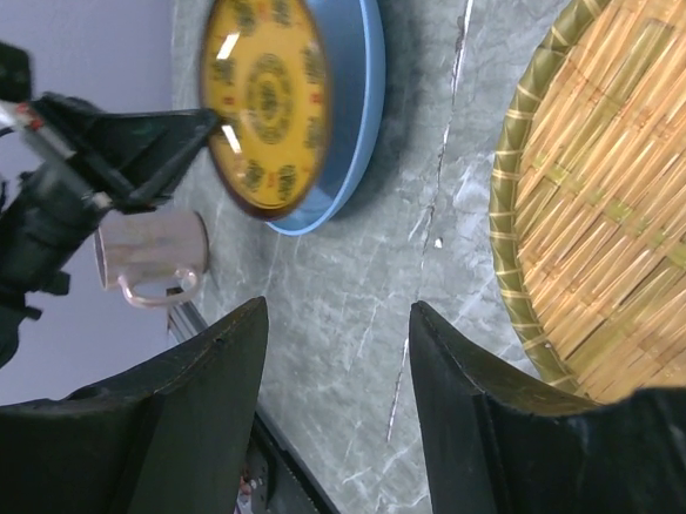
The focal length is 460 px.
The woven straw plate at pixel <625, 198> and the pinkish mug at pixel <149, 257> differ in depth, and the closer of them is the woven straw plate.
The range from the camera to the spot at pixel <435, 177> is 24.3 cm.
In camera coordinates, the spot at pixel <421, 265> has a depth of 26.0 cm.
